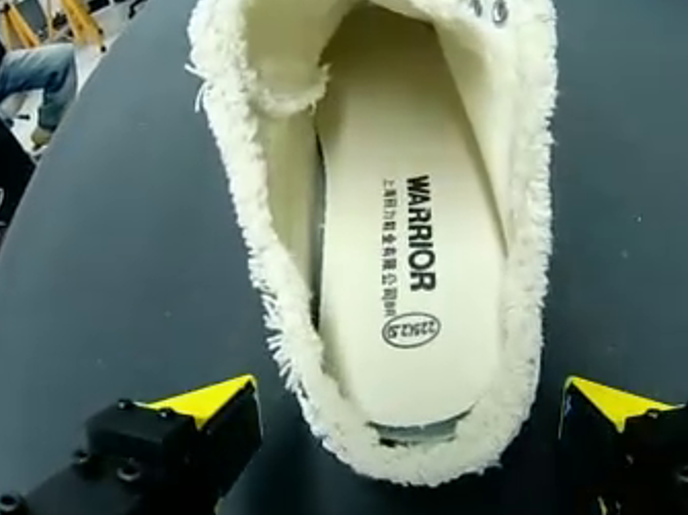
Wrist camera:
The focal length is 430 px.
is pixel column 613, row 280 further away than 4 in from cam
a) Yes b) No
a) Yes
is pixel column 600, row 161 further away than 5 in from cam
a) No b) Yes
b) Yes
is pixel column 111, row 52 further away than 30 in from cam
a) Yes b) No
b) No
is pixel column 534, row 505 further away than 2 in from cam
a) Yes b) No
a) Yes
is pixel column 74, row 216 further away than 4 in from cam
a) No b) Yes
b) Yes
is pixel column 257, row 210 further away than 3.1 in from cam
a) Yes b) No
a) Yes
